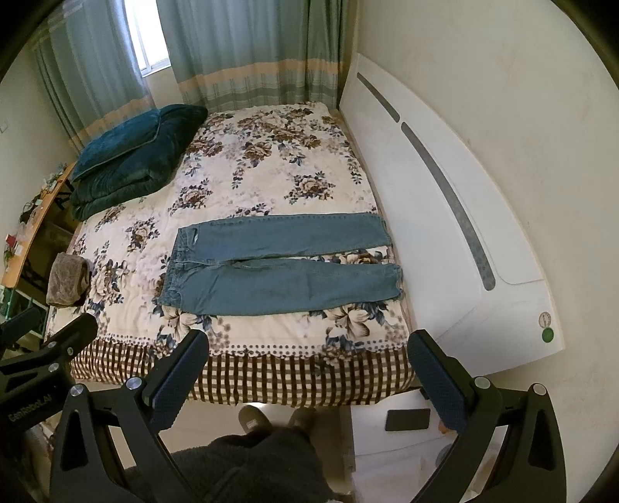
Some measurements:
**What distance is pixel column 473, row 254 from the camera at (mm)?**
Approximately 583 millimetres

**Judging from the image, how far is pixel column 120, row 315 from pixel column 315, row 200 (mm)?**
Approximately 1008 millimetres

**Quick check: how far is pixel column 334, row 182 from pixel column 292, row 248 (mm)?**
Approximately 440 millimetres

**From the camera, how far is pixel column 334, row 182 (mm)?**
Approximately 1135 millimetres

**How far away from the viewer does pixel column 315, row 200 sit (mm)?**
Approximately 1074 millimetres

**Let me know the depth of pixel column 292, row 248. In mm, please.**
Approximately 933 millimetres

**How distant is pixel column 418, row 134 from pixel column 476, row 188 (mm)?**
Approximately 370 millimetres

